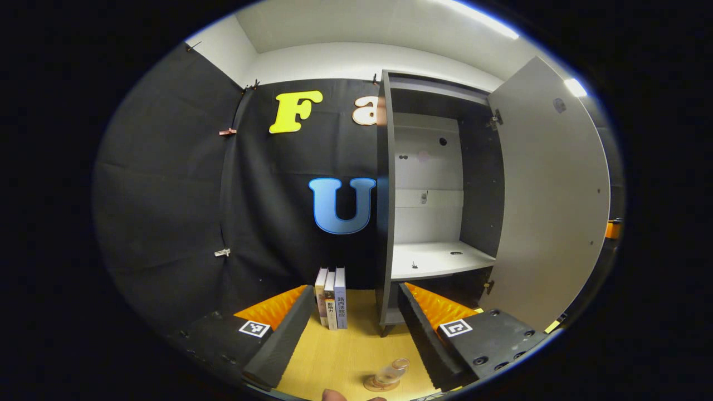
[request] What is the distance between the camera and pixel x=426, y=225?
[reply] 0.670 metres
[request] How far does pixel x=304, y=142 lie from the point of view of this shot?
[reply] 0.818 metres
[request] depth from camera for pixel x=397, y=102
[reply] 0.532 metres
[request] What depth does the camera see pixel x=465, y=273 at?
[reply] 0.553 metres
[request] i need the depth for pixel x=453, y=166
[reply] 0.670 metres
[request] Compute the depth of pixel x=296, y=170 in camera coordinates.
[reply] 0.817 metres
